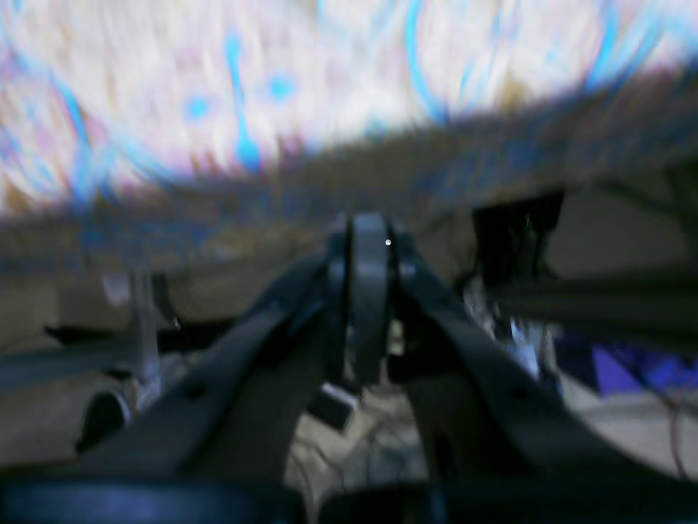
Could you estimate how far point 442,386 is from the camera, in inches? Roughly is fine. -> 3 inches
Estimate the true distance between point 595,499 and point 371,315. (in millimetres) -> 61 millimetres
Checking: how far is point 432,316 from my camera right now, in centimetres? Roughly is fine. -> 8 centimetres
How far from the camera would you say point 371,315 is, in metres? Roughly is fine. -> 0.09 metres
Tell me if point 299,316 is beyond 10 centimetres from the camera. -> no
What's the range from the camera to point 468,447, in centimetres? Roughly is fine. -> 7 centimetres
